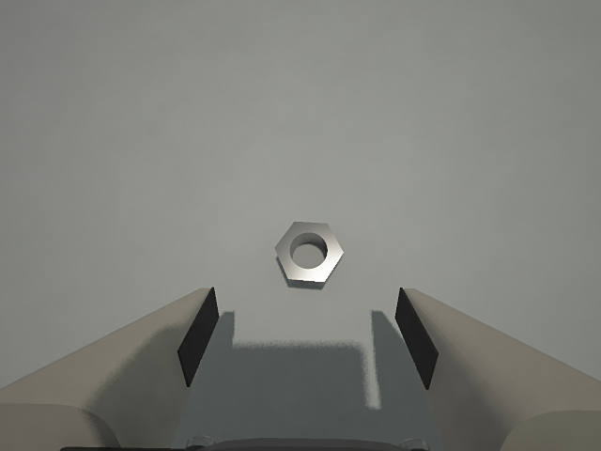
> Taking depth into account, what's the distance between the nut at (x=301, y=237) and pixel (x=246, y=181)? Reply in plain English.
The distance separating the nut at (x=301, y=237) and pixel (x=246, y=181) is roughly 6.0 centimeters.
> Say how far pixel (x=539, y=44) is from pixel (x=529, y=278). Reply in plain English.
The actual distance between pixel (x=539, y=44) and pixel (x=529, y=278) is close to 19.6 centimeters.
> Need depth of pixel (x=20, y=265) from the camera. Reply in plain English.
The distance between the lens and pixel (x=20, y=265) is 16.4 centimeters.
> Tell me which of pixel (x=162, y=67) and the nut at (x=301, y=237) is more distant from the lens. Reply in plain English.
Depth comparison of pixel (x=162, y=67) and the nut at (x=301, y=237): the farther is pixel (x=162, y=67).
> By what amount is pixel (x=539, y=44) deeper than pixel (x=246, y=181)? Reply in plain English.
The front-to-back separation from pixel (x=246, y=181) back to pixel (x=539, y=44) is 3.0 centimeters.
> How far away does pixel (x=529, y=278) sit from the point where this was shot? Reply in plain English.
Pixel (x=529, y=278) appears at a camera distance of 14.1 centimeters.
> Judge whether pixel (x=580, y=123) lies more than 40 centimeters away from the camera.
No.
> Pixel (x=300, y=169) and pixel (x=20, y=265): distance? Reply in plain English.
Pixel (x=20, y=265) lies at a distance from pixel (x=300, y=169) of about 18.9 centimeters.
